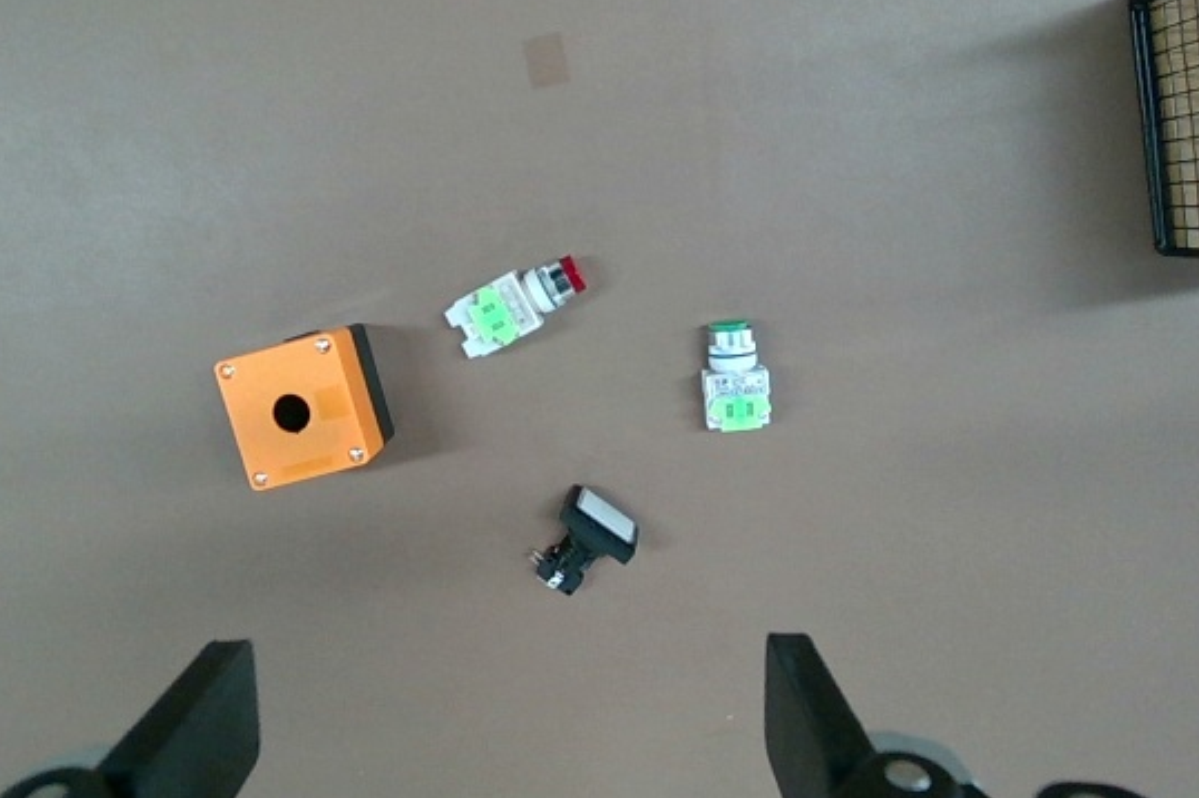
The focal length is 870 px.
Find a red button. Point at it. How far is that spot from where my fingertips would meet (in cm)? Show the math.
Where the fingertips would meet: at (516, 657), depth ≈ 16.4 cm
Red button: at (515, 306), depth ≈ 51.0 cm
Forward = object depth − fingertip depth = 51.0 − 16.4 = 34.6 cm
Right of the fingertips ≈ -2.2 cm
Down from the fingertips ≈ -7.7 cm
Distance = √(forward² + right² + down²) = √(34.6² + (-2.2)² + (-7.7)²) = 35.5 cm
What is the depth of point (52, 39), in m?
0.529
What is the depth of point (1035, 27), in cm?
50.7
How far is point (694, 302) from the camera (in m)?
0.533
